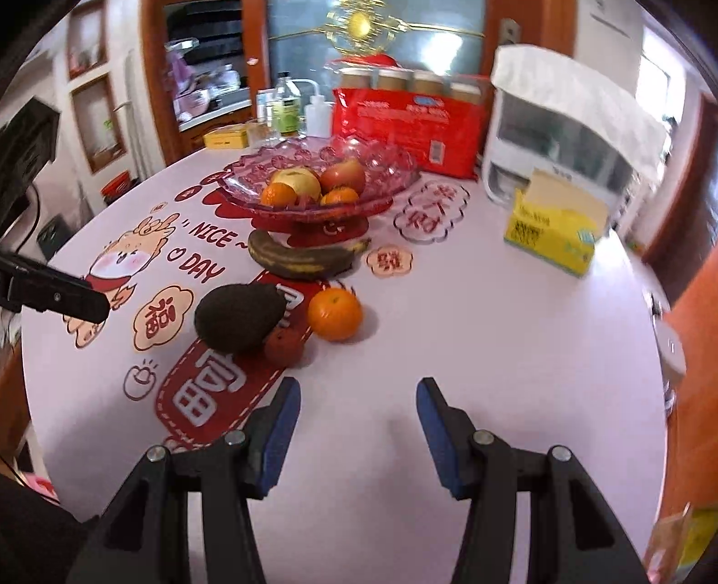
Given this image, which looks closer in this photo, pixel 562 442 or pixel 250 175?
pixel 562 442

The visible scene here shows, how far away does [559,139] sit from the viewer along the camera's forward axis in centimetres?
29.2

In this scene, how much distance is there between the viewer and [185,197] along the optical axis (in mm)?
445

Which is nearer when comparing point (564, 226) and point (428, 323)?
point (428, 323)

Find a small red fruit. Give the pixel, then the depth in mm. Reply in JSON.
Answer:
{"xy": [284, 345], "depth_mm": 204}

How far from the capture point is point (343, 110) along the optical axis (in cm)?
44.9

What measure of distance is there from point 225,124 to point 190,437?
1799 millimetres

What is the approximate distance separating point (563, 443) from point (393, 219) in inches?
12.99

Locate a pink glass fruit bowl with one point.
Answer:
(384, 161)

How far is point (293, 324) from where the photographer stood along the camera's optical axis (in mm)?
247

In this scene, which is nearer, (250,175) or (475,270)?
(475,270)

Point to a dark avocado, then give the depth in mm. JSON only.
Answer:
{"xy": [241, 316], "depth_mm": 196}

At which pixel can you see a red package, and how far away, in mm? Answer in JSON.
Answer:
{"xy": [402, 125], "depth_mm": 436}

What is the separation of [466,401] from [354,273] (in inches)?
6.63

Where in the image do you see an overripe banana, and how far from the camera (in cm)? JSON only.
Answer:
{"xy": [302, 261], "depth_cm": 26.5}

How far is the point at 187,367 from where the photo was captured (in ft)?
0.69

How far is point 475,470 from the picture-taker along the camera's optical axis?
61mm

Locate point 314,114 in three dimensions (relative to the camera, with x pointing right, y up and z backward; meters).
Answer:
(-0.101, 0.413, -0.544)

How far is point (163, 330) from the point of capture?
23.8 cm

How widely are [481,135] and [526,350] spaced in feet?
1.37

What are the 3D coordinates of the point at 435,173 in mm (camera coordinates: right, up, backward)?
(147, 230, -489)

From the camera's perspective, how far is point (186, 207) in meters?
0.41

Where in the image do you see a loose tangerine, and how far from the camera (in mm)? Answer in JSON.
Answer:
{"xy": [334, 313], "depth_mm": 216}
